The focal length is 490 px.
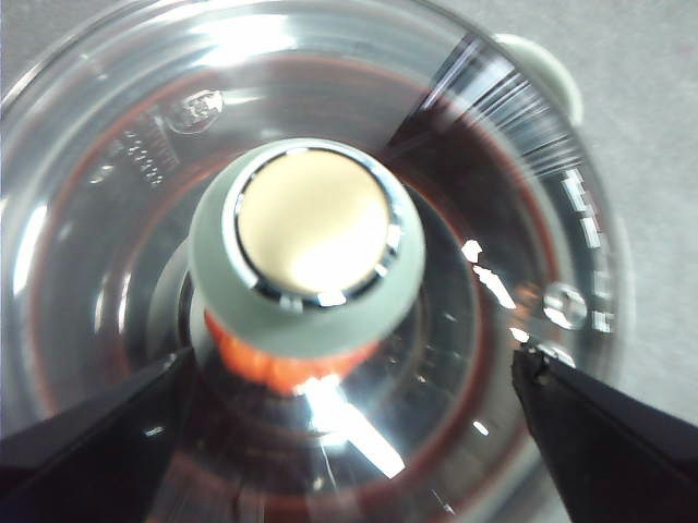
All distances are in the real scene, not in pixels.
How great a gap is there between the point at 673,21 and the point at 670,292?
9.21 inches

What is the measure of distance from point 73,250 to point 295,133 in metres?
0.112

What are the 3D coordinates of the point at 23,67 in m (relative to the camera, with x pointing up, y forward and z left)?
(0.132, 0.334, 0.225)

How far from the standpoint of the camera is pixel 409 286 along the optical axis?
153mm

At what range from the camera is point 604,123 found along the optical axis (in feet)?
1.244

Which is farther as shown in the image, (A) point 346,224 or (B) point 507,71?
(B) point 507,71

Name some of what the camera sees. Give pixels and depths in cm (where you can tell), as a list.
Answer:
- knob (308, 245): 13.2 cm
- pumpkin (267, 369)

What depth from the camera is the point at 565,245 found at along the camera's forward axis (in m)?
0.209

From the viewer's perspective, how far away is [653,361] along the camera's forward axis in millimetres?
338

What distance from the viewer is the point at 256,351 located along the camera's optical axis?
148 millimetres

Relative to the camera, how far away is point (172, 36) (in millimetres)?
197

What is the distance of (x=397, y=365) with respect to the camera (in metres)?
0.283

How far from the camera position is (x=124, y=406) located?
98 millimetres

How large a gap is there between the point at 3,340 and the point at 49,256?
0.120ft

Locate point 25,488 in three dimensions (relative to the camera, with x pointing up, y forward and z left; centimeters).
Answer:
(-3.4, 7.3, 4.9)

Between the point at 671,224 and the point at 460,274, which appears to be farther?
the point at 671,224

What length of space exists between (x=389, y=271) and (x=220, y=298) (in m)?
0.048

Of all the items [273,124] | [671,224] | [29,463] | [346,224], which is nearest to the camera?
[29,463]
